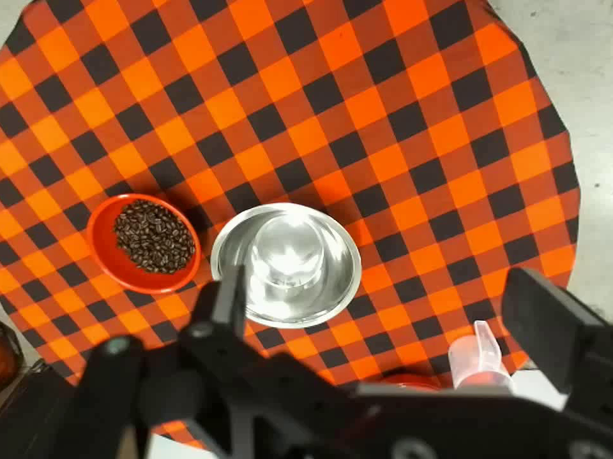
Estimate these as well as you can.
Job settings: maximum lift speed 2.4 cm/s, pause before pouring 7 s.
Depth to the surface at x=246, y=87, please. I'd say 58.0 centimetres.
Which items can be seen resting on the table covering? There is a red-orange bowl of coffee beans, a shiny metal bowl with a clear cup in it, and a translucent plastic cup with a handle.
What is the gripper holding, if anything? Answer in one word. Nothing
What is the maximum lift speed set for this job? The maximum lift speed is 2.4 cm/s.
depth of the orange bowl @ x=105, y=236 Somewhere near 66.2 centimetres.
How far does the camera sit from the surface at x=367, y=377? Estimated at 80.8 centimetres.
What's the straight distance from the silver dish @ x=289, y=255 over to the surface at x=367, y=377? About 28.1 centimetres apart.
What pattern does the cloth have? The cloth has a checkered pattern.
